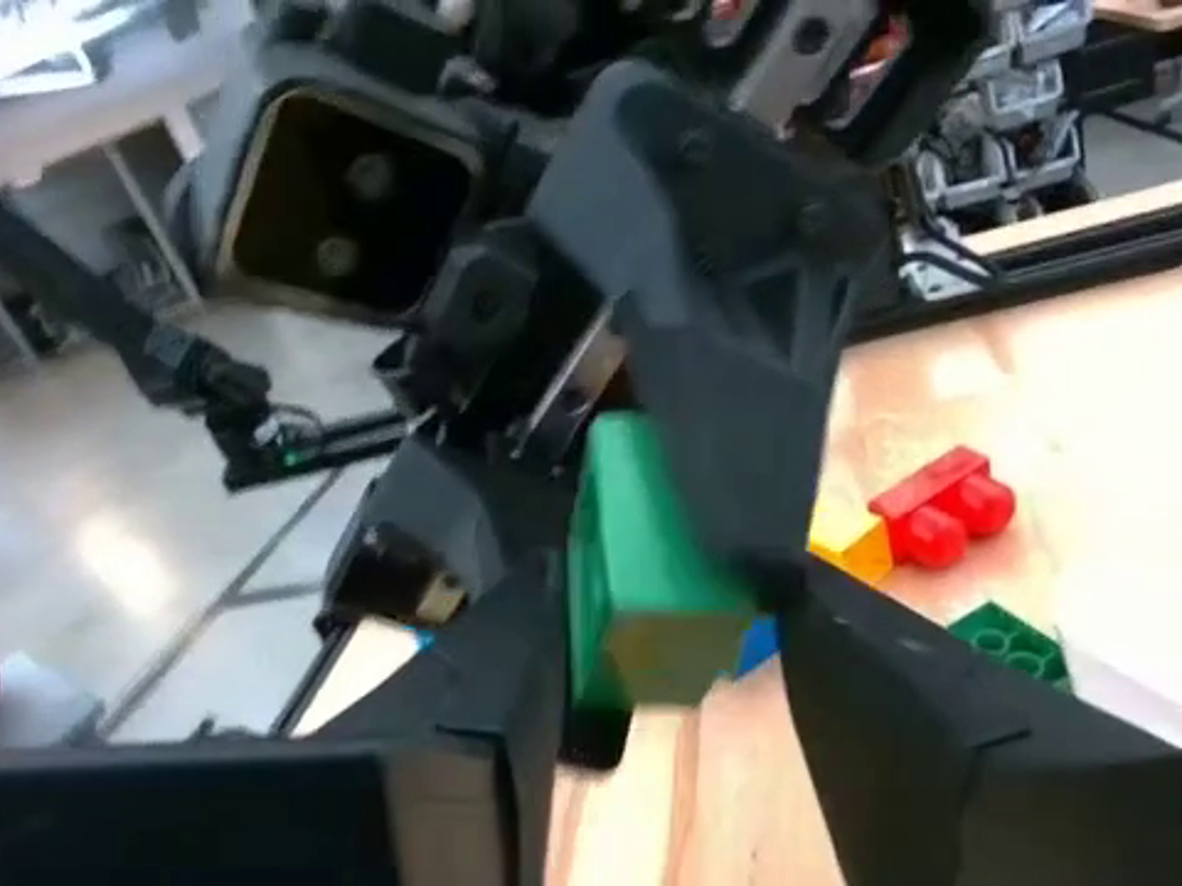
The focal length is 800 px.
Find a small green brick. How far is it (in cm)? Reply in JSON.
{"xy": [661, 606], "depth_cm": 9.2}
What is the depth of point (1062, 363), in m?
0.505
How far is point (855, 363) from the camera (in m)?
0.608
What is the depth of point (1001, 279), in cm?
59.1
